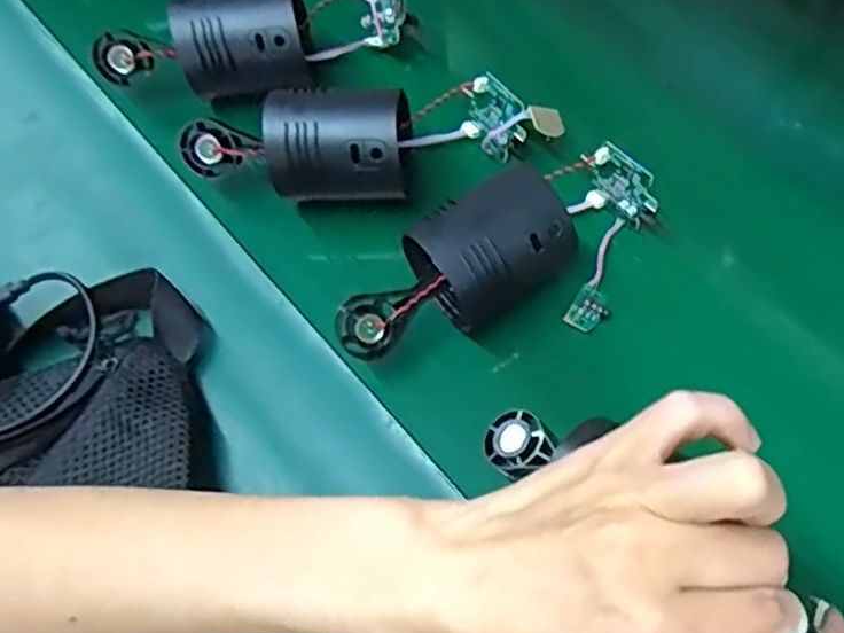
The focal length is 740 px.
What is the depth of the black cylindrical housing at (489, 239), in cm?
34.3
